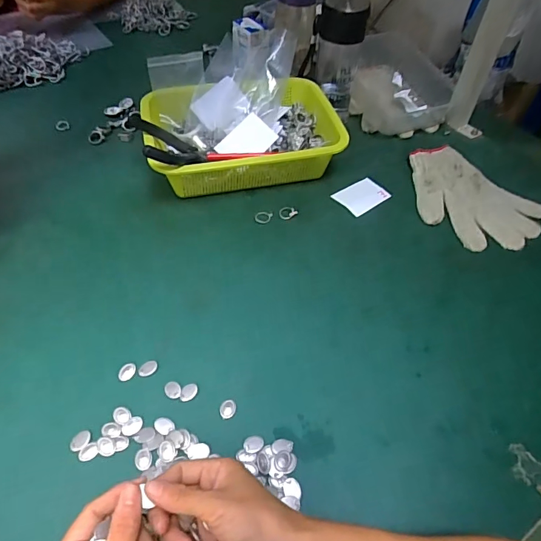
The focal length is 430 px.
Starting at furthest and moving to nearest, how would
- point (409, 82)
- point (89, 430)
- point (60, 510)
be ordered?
point (409, 82), point (89, 430), point (60, 510)

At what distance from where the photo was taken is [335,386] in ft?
1.439

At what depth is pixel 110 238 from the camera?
553 mm

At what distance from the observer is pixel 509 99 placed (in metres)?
2.230

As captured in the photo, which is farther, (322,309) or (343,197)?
(343,197)

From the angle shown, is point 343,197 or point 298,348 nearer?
point 298,348

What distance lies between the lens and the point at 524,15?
2.134 ft

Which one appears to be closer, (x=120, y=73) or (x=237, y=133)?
(x=237, y=133)

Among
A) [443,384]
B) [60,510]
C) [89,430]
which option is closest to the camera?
[60,510]

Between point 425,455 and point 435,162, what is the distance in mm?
456

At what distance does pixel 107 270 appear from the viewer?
20.53 inches

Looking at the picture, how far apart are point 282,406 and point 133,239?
282 mm

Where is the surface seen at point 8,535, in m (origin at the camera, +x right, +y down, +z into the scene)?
(-0.210, 0.212, 0.347)

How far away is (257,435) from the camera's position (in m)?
0.407

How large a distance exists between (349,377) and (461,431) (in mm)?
116

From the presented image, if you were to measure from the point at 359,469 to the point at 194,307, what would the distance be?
238 millimetres

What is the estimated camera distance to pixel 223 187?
1.984 feet

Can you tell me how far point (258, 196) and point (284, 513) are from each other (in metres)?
0.428

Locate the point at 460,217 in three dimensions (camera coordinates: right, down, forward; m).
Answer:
(0.269, -0.075, 0.612)

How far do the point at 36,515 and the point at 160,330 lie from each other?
0.636 ft

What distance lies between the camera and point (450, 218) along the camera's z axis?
613 millimetres

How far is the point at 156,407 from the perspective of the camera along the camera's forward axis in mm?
420

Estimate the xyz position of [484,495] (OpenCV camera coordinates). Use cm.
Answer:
(18.8, 19.7, 38.1)
